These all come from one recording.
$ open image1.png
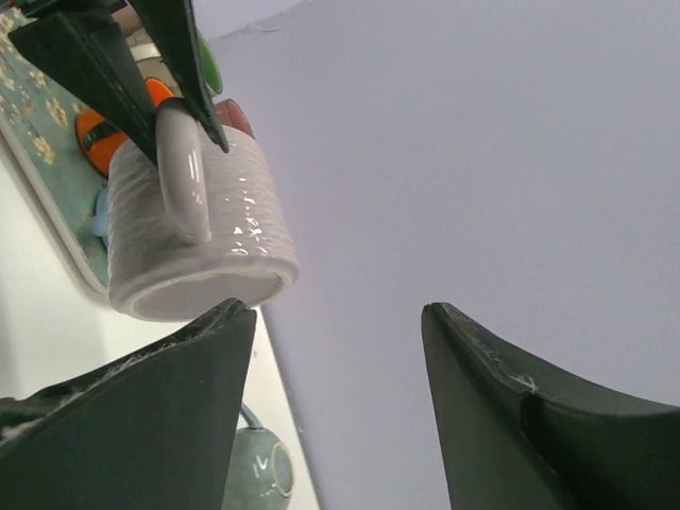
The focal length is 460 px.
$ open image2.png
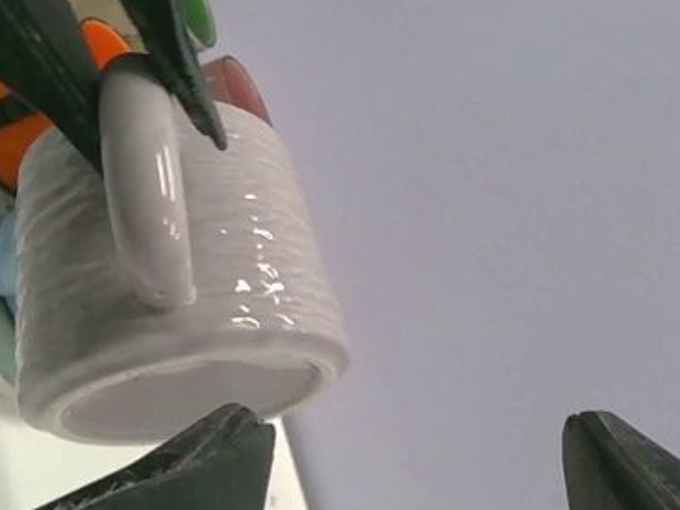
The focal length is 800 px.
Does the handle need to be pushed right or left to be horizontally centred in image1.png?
right
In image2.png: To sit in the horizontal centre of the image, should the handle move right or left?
right
